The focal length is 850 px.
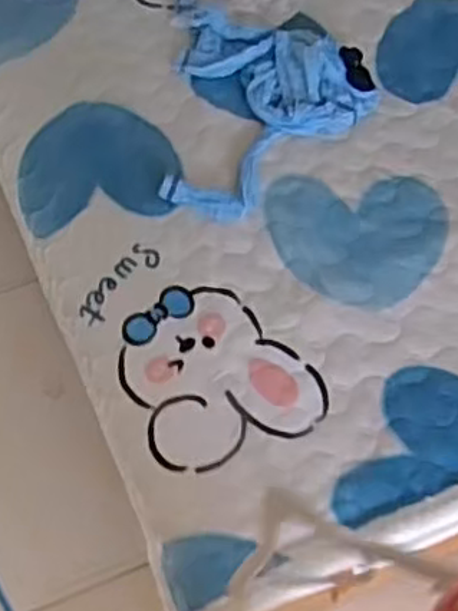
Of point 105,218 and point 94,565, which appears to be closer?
point 105,218

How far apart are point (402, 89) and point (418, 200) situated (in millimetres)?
216

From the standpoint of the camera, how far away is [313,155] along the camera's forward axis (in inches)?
48.92

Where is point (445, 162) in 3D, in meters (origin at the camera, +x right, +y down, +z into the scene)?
(0.306, -0.200, 1.235)

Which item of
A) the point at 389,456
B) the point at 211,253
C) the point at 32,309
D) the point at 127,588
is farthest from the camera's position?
the point at 32,309

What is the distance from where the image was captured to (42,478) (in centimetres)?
138.3

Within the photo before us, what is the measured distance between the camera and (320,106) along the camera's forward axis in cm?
126.4

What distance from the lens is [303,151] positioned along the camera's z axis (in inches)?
48.96

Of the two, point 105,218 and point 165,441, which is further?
point 105,218

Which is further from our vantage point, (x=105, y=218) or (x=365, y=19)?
(x=365, y=19)

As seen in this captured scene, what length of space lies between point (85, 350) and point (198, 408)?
7.14 inches

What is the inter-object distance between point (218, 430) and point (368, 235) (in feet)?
1.143

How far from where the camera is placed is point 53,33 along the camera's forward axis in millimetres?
1350

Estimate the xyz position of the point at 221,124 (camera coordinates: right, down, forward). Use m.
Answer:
(-0.011, -0.262, 1.258)

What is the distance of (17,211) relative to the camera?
124.0 centimetres

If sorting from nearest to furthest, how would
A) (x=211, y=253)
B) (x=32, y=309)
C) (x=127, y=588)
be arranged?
(x=211, y=253)
(x=127, y=588)
(x=32, y=309)

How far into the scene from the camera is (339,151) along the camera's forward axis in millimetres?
1245

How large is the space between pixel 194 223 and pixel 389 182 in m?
0.284

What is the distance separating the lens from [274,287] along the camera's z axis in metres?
1.119

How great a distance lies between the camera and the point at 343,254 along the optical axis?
3.760ft

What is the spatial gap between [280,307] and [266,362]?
8.4cm

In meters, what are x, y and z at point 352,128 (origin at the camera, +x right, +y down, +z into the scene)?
(0.178, -0.255, 1.265)

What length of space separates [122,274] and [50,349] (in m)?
0.415
